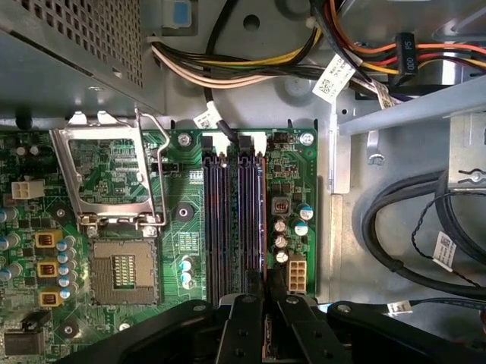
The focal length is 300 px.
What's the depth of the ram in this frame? 16.8cm
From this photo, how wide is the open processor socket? 3.9cm
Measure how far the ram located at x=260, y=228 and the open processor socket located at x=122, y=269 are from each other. 8.9cm
